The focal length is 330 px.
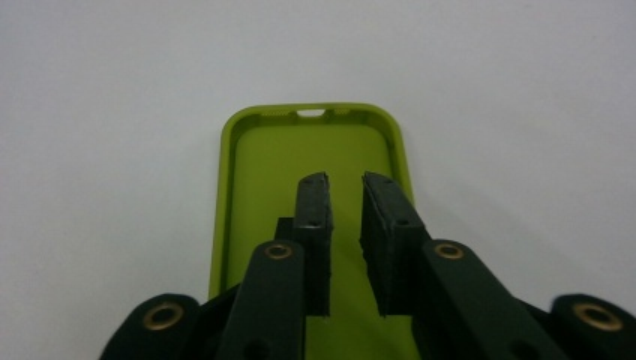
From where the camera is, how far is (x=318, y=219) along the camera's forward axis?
7.7cm

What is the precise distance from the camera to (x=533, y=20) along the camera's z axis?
0.197 meters

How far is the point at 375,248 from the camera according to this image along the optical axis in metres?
0.083

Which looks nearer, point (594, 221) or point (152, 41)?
point (594, 221)

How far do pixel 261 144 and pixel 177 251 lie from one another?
2.23 inches

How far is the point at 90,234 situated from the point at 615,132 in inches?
9.59

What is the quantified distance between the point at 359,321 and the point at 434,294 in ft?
0.198

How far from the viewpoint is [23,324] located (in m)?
0.111

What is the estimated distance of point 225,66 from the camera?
0.170 m

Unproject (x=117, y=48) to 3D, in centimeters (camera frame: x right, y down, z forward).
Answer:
(-10.6, -7.0, 17.2)

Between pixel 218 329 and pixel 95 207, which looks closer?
pixel 218 329

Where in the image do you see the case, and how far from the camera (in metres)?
[255,173], 0.141 metres

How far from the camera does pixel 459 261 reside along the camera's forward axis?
6.7 centimetres

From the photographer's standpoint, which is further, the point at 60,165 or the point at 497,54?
the point at 497,54

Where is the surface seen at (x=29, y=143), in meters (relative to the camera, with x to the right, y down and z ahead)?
(-0.128, -0.016, 0.144)

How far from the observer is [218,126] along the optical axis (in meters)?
0.152

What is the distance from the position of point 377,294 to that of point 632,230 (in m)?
0.130

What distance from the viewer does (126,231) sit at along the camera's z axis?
5.02 inches
